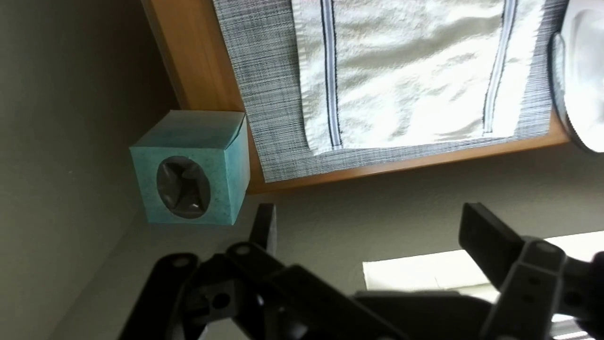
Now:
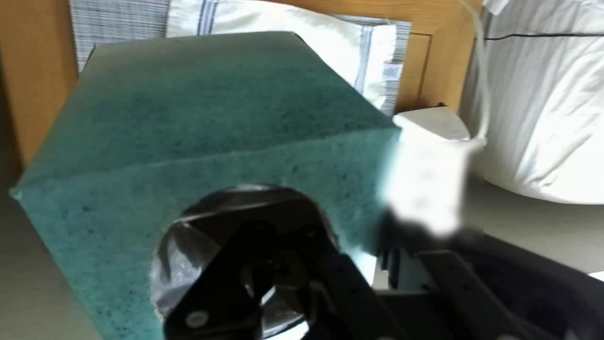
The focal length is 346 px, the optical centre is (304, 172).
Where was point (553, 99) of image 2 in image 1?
out of view
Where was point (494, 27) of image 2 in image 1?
out of view
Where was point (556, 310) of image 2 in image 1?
on the gripper
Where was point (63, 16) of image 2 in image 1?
out of view
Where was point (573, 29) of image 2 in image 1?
out of view
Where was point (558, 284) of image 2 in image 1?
on the gripper
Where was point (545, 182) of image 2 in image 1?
out of view
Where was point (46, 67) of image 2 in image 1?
[194, 28]
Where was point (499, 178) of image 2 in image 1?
out of view
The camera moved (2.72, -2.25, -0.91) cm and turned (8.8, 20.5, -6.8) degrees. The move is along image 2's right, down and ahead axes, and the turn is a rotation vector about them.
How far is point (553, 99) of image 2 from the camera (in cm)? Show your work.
In image 1: out of view, so can't triangulate
Depth by eye ~ 71.5 cm
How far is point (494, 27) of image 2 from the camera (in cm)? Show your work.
In image 1: out of view, so can't triangulate
Depth by eye ~ 79.5 cm
